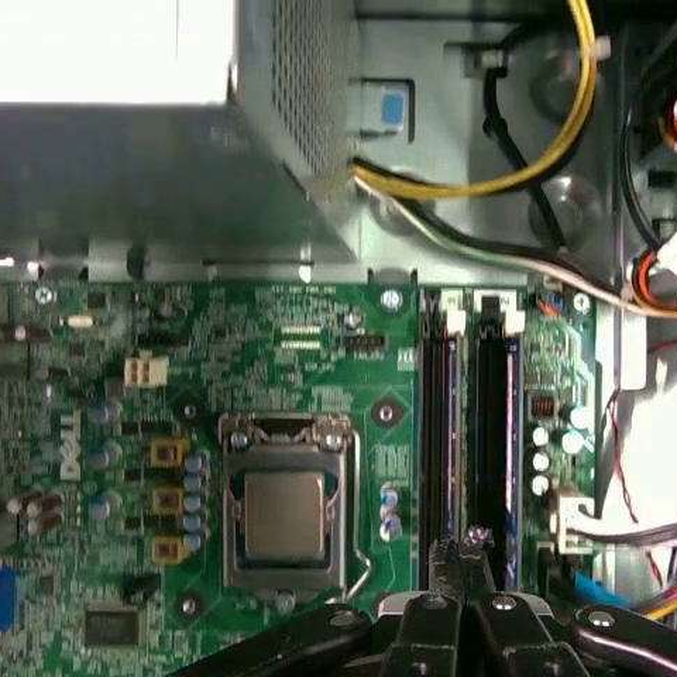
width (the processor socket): 30 mm
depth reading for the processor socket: 208 mm
